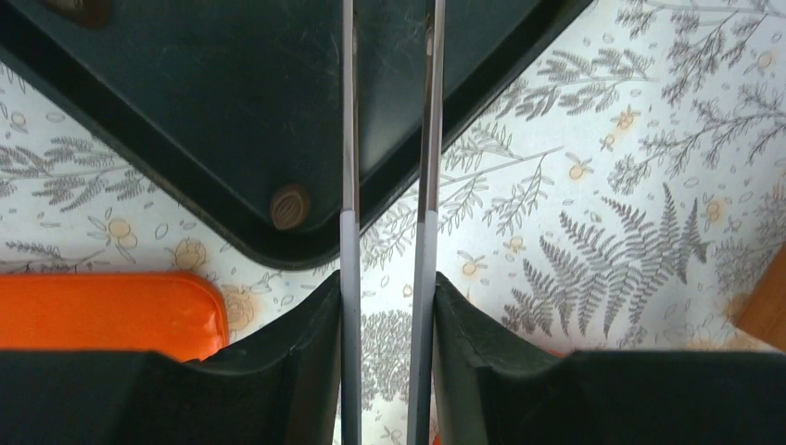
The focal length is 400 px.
The gripper should line up with the dark tray at [200, 82]; which way should it move sideways?
A: left
B: right
A
After a forward step of 4 centimetres, would the gripper's fingertips sit beyond the orange lid at [94, 311]?
A: No
B: Yes
B
Which way along the left-right axis of the frame is the orange lid at [94, 311] from the hand?
A: right
B: left
B
Would the fingertips stop short of being level with the dark tray at [200, 82] if the gripper moved 4.4 centimetres the way it points?
A: No
B: Yes
B
